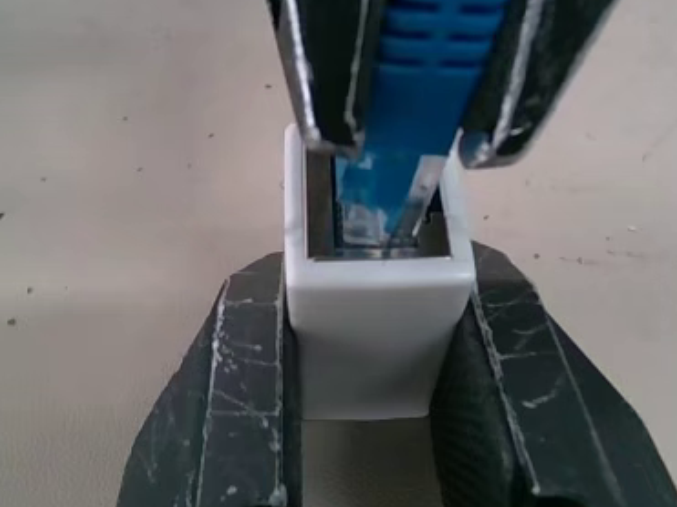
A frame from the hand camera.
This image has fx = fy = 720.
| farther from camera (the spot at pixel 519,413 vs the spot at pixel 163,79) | The spot at pixel 163,79 |
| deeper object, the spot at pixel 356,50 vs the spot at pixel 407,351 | The spot at pixel 407,351 |
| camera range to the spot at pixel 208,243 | 4.1 inches |
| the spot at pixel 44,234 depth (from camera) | 4.2 inches |
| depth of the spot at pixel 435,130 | 2.4 inches |
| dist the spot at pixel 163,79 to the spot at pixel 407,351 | 2.7 inches |
